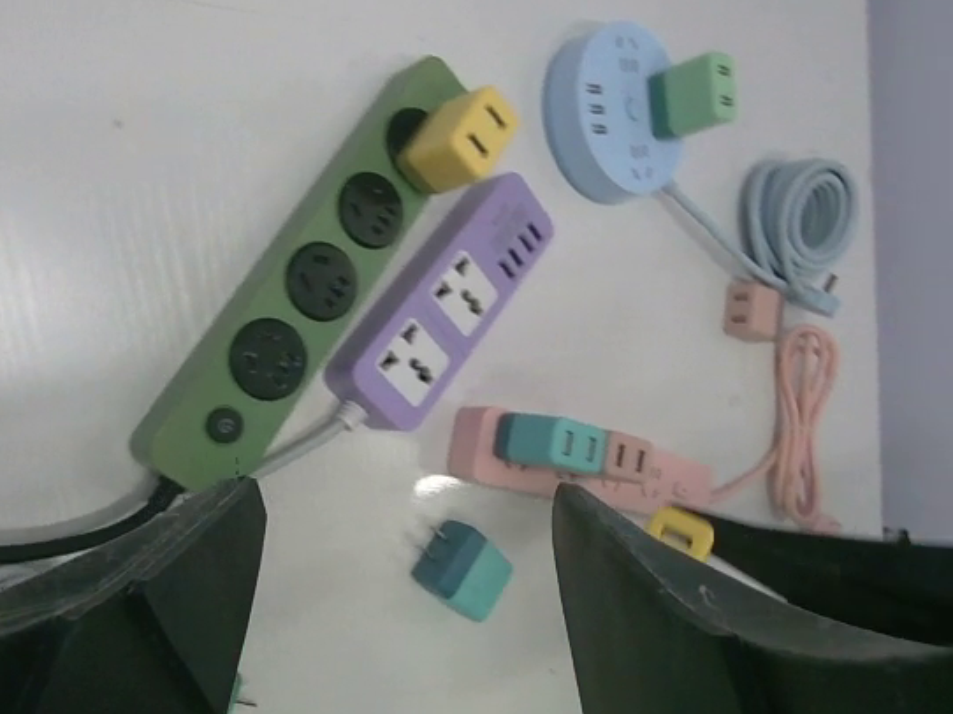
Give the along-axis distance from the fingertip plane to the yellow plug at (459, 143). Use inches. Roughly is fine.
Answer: 8 in
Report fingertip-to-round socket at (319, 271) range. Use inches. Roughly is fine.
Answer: 7 in
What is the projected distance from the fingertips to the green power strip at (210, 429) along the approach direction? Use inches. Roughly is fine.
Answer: 4 in
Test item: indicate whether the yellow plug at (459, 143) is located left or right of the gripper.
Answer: right
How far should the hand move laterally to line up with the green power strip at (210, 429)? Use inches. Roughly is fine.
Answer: left by 3 in
